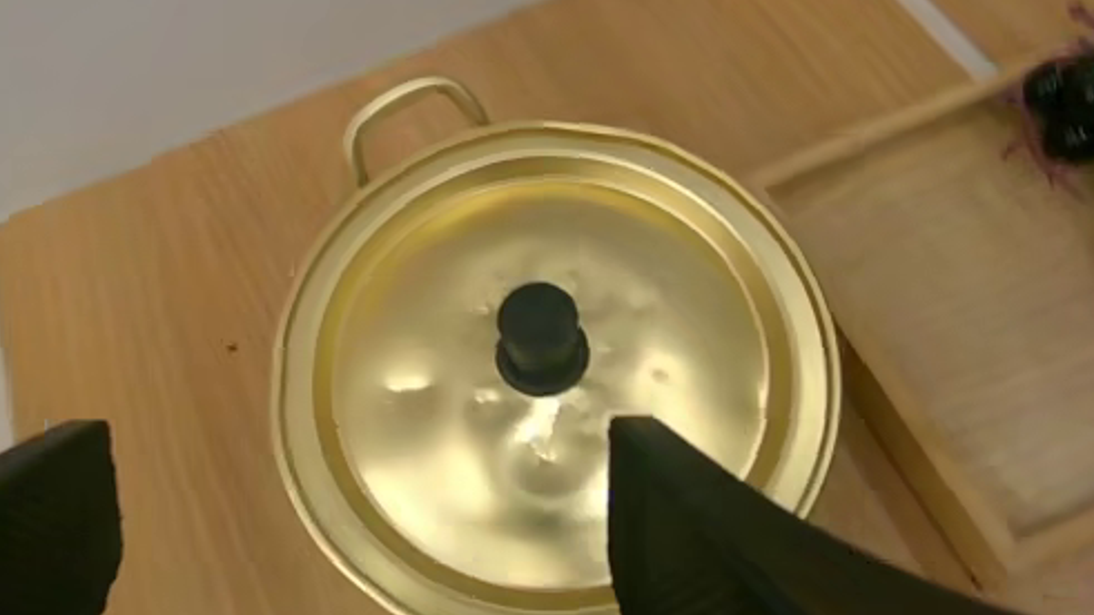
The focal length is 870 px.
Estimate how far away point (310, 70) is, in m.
0.415
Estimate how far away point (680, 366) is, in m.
0.255
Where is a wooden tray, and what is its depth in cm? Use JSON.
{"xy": [988, 286], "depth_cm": 31.6}
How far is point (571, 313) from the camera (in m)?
0.240
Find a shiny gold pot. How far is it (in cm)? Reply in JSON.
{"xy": [415, 413], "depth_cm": 26.2}
